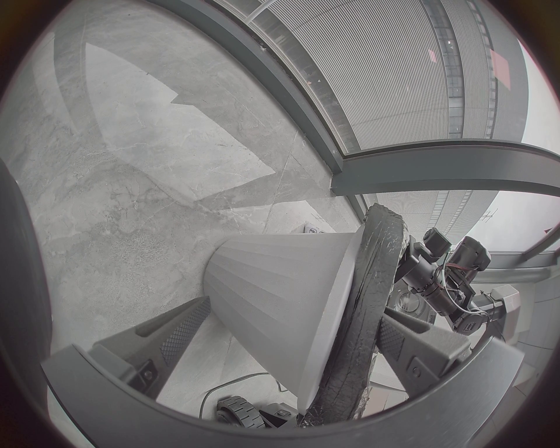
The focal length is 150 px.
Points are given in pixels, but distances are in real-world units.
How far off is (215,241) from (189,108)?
0.836ft

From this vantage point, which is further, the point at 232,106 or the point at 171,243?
the point at 232,106

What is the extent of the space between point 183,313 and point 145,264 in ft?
0.60

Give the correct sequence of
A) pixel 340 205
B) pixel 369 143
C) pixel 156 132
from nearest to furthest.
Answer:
pixel 156 132 < pixel 369 143 < pixel 340 205

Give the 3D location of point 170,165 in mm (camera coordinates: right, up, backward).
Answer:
(-174, 96, -200)

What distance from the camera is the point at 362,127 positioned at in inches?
17.43

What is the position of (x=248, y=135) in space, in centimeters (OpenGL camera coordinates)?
(-7.0, 20.2, -30.8)

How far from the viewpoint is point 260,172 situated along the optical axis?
0.34 m

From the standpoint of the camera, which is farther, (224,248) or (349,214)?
(349,214)

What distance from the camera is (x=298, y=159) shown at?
1.449 ft

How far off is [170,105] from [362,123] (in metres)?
0.56

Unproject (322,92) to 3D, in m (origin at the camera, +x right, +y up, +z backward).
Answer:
(0.133, 0.420, -0.371)

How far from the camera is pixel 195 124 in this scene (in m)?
0.22

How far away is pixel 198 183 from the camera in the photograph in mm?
237

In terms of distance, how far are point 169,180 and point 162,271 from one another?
142 millimetres

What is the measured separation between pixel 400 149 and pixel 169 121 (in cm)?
70.2

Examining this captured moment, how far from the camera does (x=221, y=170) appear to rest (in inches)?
10.53

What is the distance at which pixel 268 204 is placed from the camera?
1.173ft

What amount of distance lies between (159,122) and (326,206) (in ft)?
1.85

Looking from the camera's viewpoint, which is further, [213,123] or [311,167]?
[311,167]

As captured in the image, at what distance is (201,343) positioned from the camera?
0.23m

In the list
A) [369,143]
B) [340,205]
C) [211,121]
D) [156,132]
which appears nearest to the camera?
[156,132]

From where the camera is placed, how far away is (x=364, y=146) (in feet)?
1.70
